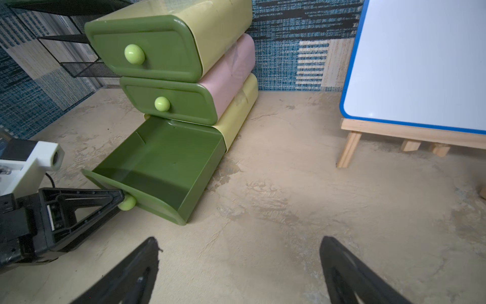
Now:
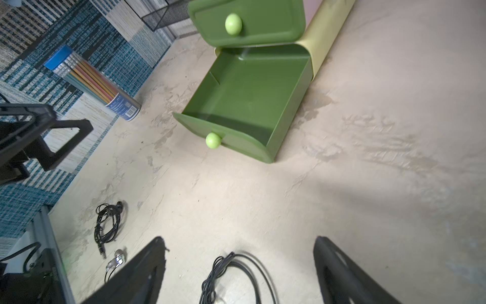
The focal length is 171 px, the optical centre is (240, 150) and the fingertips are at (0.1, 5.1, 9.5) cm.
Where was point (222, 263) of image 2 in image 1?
out of view
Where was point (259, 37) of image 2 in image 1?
[184, 116]
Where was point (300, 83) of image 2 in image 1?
[214, 154]
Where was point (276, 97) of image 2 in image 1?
[195, 163]
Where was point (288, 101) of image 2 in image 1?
[204, 171]
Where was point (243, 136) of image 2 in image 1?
[155, 200]
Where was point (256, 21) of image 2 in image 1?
[181, 106]
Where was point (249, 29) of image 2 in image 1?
[176, 109]
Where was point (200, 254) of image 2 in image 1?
out of view
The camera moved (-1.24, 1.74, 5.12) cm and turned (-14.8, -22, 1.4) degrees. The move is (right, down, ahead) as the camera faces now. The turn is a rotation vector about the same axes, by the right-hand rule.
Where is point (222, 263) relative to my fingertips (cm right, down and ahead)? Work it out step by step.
Same point in image 1: out of view, so can't triangulate
Depth by eye ≈ 20.8 cm
Right of the camera ≈ -2.2 cm
Down from the camera ≈ 12.8 cm
From the fingertips = (right, down, depth) - fingertips = (-2.2, 12.8, 20.8) - (0.1, 5.1, 9.5) = (-2.3, 7.7, 11.3) cm
Between the fingers? no
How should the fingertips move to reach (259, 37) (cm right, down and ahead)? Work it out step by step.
Same point in image 1: (184, 116)
Lens distortion: small, but non-square pixels can throw off triangulation
Depth by eye ≈ 24.7 cm
Right of the camera ≈ 2.9 cm
Down from the camera ≈ -15.3 cm
From the fingertips = (right, down, depth) - fingertips = (2.9, -15.3, 24.7) - (0.1, 5.1, 9.5) = (2.8, -20.4, 15.2) cm
Between the fingers? no
